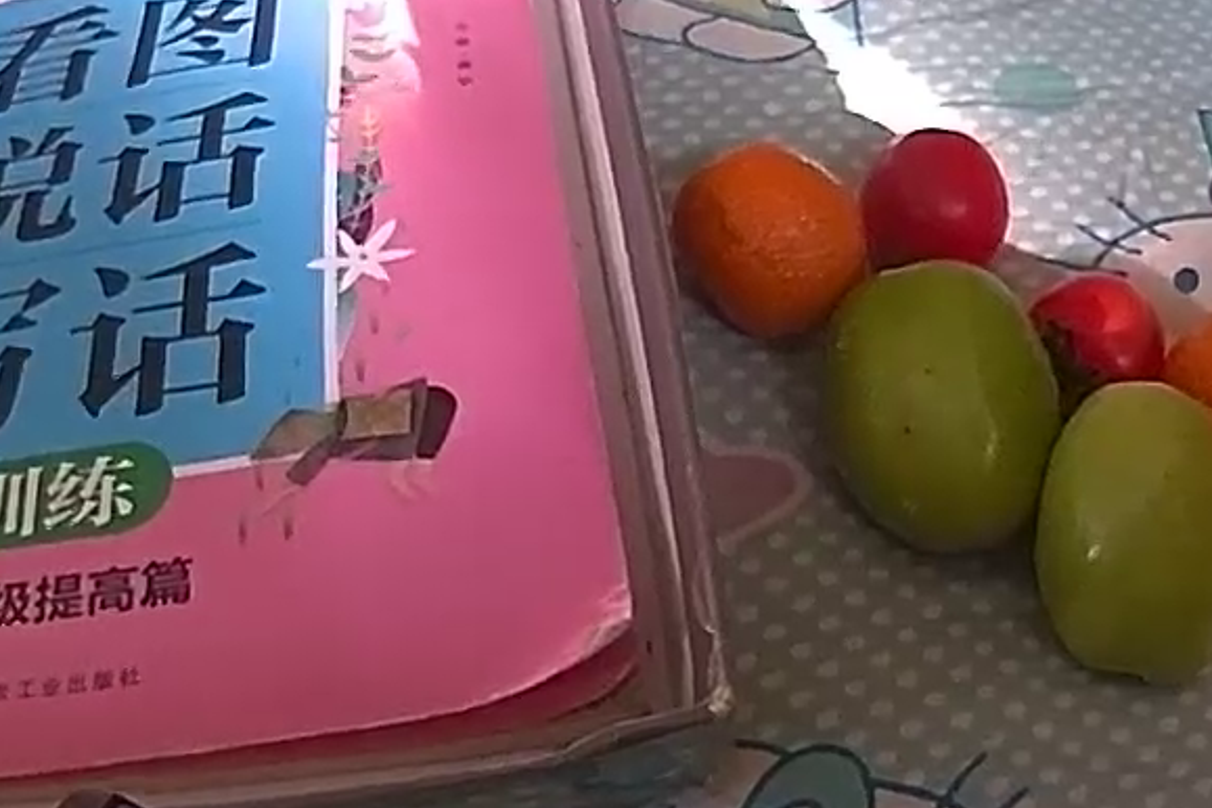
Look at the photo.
From where the picture was taken, the pink book is about 0.233 meters away.
The camera depth at the tray is 0.232 meters.
From the image, the width of the green fruit is estimated at 0.042 meters.
By my estimate, the green fruit is 0.217 meters from the camera.
Taking depth into account, the tray near (614, 174) and the green fruit near (938, 409) are 0.072 meters apart.
